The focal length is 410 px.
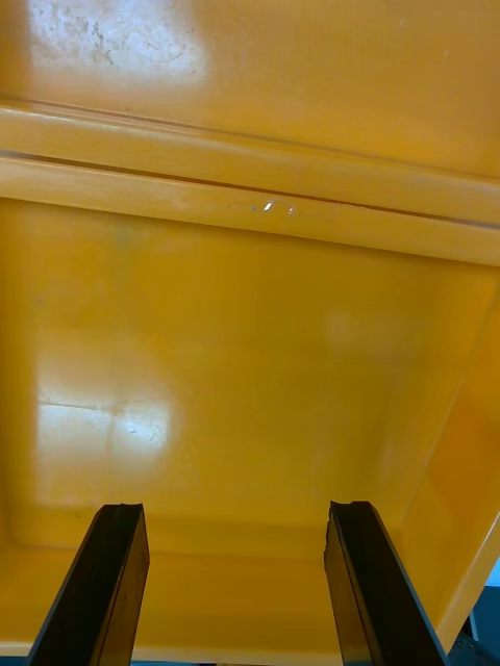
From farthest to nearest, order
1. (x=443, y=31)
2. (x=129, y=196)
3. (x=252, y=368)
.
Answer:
(x=252, y=368)
(x=443, y=31)
(x=129, y=196)

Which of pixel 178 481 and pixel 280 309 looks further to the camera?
pixel 178 481

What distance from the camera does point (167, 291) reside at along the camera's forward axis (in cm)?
23.6

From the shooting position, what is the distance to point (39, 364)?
0.250m

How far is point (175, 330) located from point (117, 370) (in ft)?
0.151

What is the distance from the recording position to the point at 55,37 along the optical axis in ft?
0.613

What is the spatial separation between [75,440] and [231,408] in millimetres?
107

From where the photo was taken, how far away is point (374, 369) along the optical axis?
0.262 metres

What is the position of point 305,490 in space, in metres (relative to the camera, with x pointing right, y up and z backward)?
(0.048, -0.123, -0.299)

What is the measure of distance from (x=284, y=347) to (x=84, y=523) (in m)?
0.203

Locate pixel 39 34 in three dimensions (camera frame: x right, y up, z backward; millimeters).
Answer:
(-92, 133, -186)

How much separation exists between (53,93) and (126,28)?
0.046 m

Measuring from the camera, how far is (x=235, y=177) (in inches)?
6.09

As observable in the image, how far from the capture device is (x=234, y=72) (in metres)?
0.195

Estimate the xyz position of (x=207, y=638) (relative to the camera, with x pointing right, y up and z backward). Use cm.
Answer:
(-2.2, -21.4, -27.4)

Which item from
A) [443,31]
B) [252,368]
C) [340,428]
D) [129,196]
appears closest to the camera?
[129,196]

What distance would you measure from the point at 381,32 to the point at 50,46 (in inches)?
6.13

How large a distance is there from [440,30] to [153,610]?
0.386 metres

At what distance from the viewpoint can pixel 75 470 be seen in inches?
11.14

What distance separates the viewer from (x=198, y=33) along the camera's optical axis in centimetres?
18.9

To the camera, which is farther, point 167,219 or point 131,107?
point 131,107

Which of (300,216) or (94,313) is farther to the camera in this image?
(94,313)

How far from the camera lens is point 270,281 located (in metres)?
0.236
